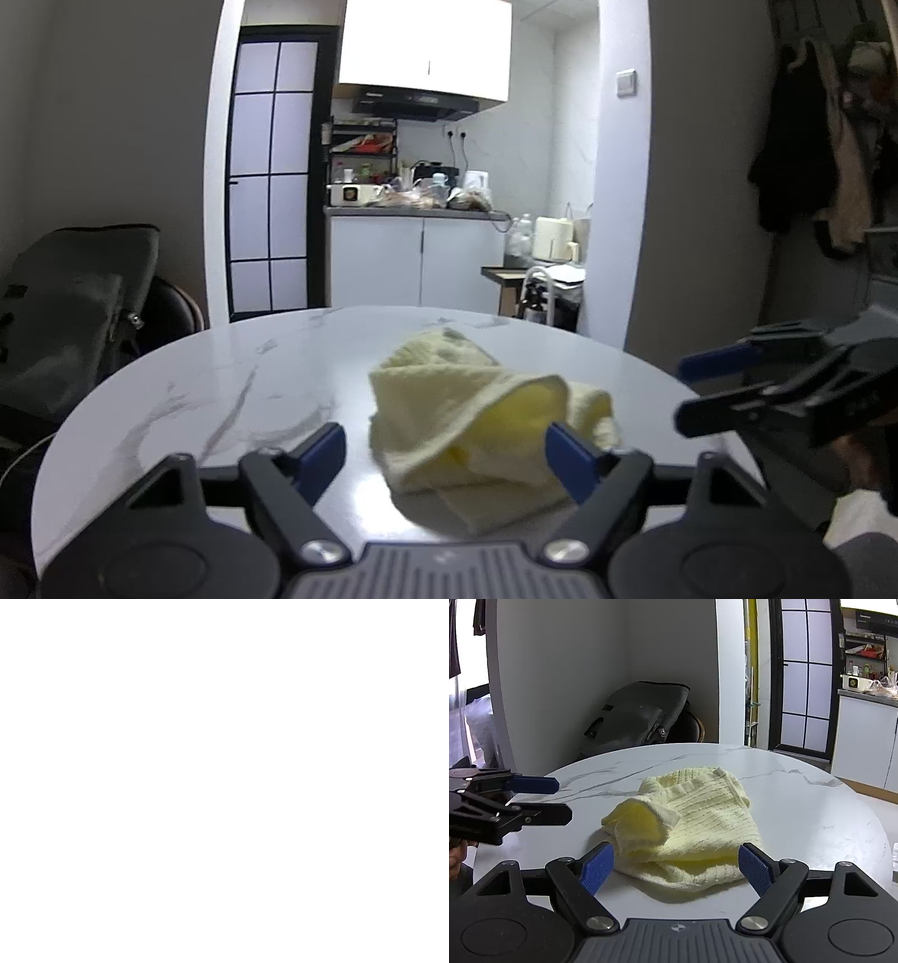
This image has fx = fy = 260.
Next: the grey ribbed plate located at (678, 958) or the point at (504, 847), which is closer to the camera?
the grey ribbed plate located at (678, 958)
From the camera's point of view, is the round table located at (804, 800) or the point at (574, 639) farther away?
the point at (574, 639)
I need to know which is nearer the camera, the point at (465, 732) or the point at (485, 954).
the point at (485, 954)
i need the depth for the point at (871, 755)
61.9 inches
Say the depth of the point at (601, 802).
14.6 inches
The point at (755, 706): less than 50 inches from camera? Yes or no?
no
